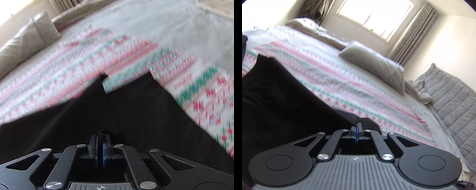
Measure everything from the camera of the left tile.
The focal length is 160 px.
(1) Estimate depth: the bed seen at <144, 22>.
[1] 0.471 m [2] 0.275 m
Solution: [1] 0.471 m
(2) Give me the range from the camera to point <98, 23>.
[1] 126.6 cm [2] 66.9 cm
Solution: [2] 66.9 cm
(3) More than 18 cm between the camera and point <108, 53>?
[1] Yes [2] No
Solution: [1] Yes
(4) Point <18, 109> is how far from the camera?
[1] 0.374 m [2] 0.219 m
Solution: [1] 0.374 m
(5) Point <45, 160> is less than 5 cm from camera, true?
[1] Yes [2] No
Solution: [2] No
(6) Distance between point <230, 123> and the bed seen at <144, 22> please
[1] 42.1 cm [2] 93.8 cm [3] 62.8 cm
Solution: [1] 42.1 cm
